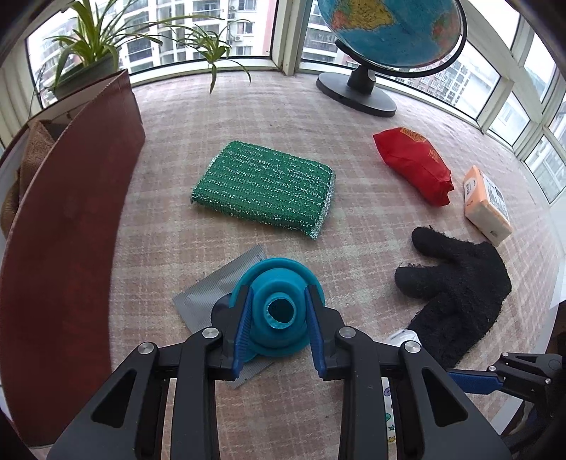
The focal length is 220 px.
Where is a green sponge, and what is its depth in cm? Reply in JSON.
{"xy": [265, 187], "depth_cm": 17.7}
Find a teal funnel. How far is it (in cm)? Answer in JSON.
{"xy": [280, 303], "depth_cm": 11.7}
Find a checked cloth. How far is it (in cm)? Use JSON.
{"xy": [283, 141], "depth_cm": 24.0}
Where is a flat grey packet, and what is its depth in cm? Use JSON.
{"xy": [209, 294], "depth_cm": 14.3}
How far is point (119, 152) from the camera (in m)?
0.157
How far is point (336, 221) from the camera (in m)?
0.190
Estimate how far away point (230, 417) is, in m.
0.103
